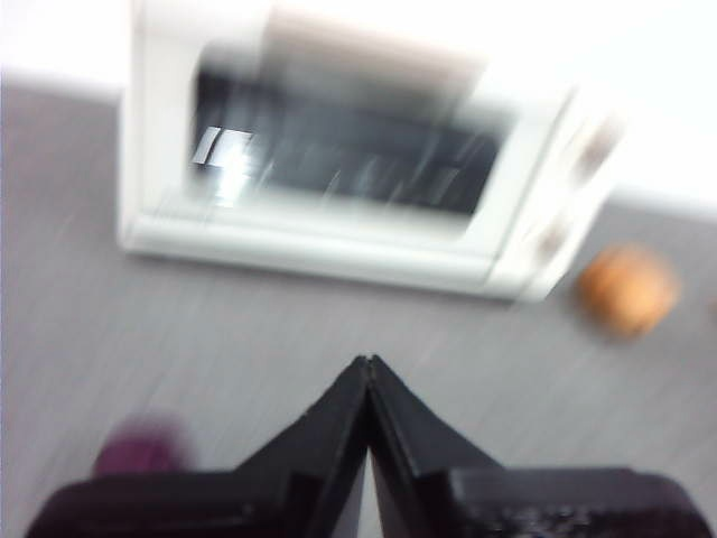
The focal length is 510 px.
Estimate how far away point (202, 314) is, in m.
0.370
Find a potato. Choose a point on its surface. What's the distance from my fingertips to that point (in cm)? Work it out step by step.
Where the fingertips would meet: pixel (371, 391), depth ≈ 12.3 cm
Potato: pixel (630, 290), depth ≈ 45.3 cm
Ahead = object depth - fingertip depth = 45.3 - 12.3 = 33.0 cm
Right of the fingertips ≈ 23.2 cm
Down from the fingertips ≈ -1.1 cm
Total distance = √(ahead² + right² + down²) = √(33.0² + 23.2² + (-1.1)²) = 40.4 cm
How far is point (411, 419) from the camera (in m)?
0.094
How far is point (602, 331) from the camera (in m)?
0.486
